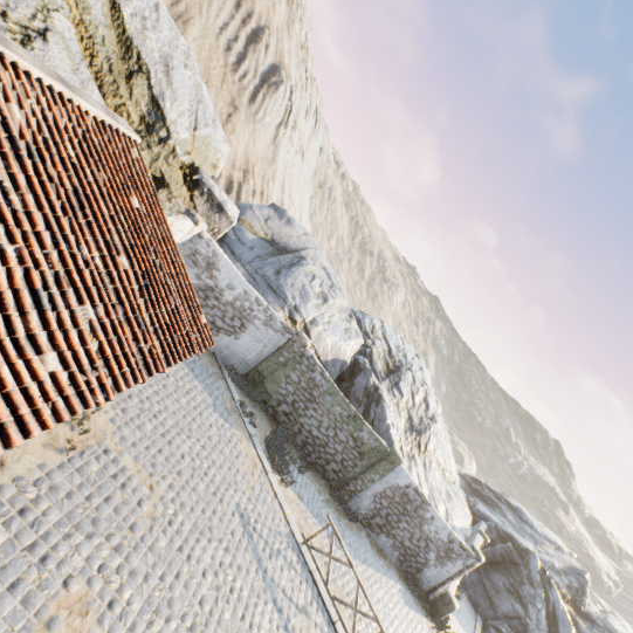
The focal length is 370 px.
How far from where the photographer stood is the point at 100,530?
6.54 m

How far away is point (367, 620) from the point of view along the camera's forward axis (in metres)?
11.2

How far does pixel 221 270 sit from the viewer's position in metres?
14.3

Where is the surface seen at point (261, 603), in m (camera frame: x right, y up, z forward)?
(-1.25, -6.58, 8.31)

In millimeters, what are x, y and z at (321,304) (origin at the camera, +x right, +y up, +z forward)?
(266, 512, 18277)

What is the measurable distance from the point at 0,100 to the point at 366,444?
14.6 meters

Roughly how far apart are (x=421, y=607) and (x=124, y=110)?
21654mm

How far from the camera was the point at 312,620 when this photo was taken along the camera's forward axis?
30.4 feet

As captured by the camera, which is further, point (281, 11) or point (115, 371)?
point (281, 11)

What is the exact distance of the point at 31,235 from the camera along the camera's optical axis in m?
4.13

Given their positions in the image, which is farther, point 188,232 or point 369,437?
point 369,437

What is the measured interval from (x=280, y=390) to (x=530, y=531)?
2700cm

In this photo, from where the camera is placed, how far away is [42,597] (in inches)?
206

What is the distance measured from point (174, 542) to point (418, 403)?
19.8 m

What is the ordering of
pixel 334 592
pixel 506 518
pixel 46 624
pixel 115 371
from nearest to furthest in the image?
pixel 115 371 → pixel 46 624 → pixel 334 592 → pixel 506 518

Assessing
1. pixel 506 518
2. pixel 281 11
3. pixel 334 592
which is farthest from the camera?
pixel 281 11

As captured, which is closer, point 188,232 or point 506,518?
point 188,232

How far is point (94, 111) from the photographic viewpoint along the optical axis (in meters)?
6.29

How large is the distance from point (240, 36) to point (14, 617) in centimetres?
4183

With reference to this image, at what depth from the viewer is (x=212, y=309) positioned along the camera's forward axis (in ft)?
48.2

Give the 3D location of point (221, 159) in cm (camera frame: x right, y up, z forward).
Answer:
(-446, 739, 1846)

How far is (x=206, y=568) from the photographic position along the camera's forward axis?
7779mm

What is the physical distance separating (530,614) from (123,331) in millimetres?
26854
